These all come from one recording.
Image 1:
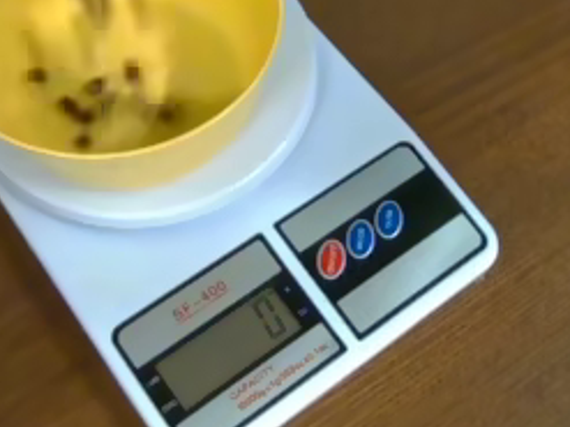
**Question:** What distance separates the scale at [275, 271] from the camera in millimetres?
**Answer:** 288 millimetres or so.

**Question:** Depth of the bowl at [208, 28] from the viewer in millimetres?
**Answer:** Estimated at 309 millimetres.

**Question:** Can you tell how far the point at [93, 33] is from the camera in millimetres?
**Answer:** Looks like 310 millimetres.

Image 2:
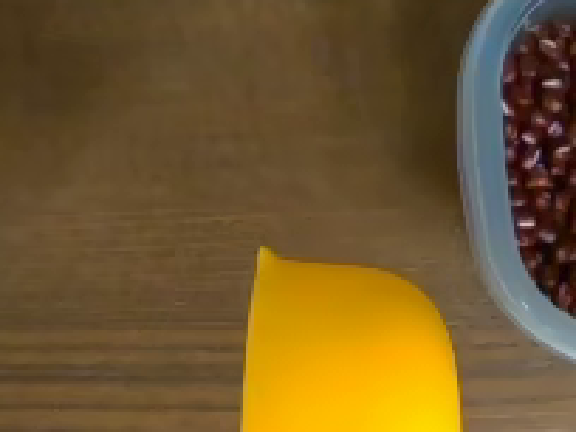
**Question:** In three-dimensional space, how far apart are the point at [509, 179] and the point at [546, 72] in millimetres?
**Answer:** Approximately 33 millimetres.

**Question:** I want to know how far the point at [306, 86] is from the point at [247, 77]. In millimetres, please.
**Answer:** Looks like 21 millimetres.

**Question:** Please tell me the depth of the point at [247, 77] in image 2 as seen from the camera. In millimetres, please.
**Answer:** Around 325 millimetres.

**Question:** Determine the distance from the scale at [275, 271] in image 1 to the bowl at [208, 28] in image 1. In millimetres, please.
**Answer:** About 103 millimetres apart.

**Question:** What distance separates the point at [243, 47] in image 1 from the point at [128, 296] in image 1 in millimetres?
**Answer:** Estimated: 107 millimetres.

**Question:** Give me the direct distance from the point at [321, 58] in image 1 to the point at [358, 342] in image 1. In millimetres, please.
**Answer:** approx 126 millimetres

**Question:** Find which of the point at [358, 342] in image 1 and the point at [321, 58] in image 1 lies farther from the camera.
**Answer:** The farther one is the point at [321, 58] in image 1.

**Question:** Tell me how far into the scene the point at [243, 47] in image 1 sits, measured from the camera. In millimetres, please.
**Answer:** It's about 301 millimetres away.

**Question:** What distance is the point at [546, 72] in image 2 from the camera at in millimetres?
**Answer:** It's 268 millimetres away.

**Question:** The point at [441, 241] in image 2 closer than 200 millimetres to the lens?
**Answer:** No

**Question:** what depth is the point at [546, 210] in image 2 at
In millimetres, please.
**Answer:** Around 266 millimetres.

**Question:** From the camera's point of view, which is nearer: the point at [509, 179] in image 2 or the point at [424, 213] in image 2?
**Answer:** The closer one is the point at [509, 179] in image 2.

